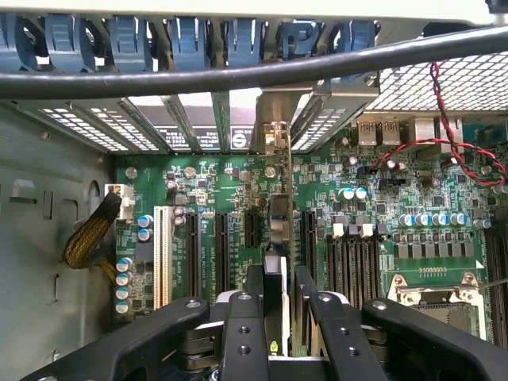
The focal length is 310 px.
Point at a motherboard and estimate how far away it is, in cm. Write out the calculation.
Position in the image: (394, 230)
Edges: (133, 215), (485, 233)
Size in pixels = sqrt((485 - 133)**2 + (233 - 215)**2) = 352 px
Real size ~ 26.4 cm
Depth = focal length * real size / size in pixels = 310 * 26.4 / 352 = 23.2 cm
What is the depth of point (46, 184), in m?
0.15
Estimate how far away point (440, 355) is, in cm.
8.1
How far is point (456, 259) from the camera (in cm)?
23.3
